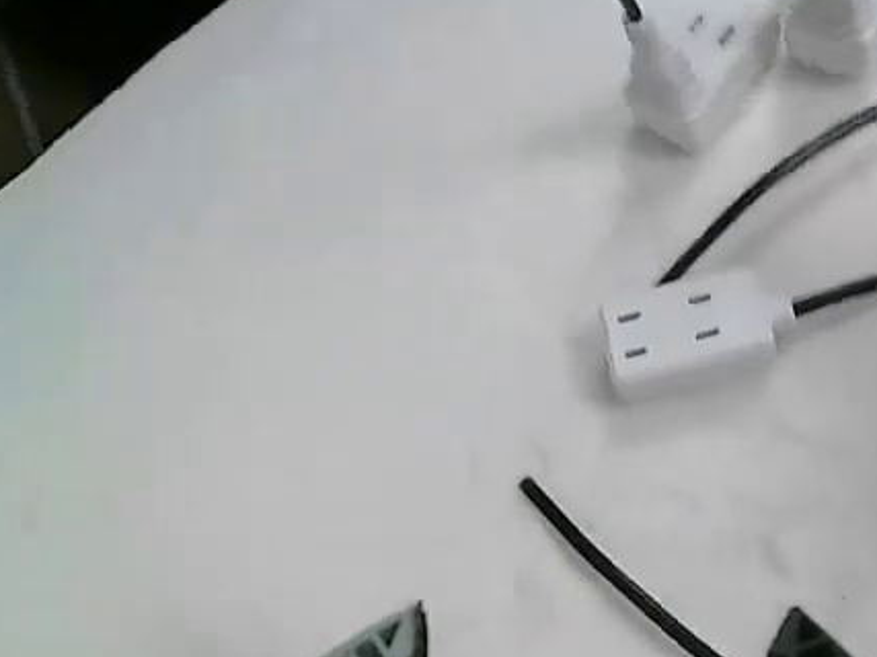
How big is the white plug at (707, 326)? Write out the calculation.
Actual span ≈ 5.2 cm
Edges: (606, 354), (789, 305)
Span in the image = sqrt((789 - 606)^2 + (354 - 305)^2) = 189 px
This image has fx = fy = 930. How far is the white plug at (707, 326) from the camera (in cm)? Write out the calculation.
Distance from the camera = focal length * actual span / span in the image = 930 * 5.2 / 189 = 25.6 cm
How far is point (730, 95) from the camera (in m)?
0.272
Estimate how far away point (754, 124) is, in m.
0.274
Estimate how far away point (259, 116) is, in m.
0.341
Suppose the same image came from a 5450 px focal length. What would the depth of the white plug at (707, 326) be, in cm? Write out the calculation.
Distance from the camera = focal length * actual span / span in the image = 5450 * 5.2 / 189 = 149.9 cm
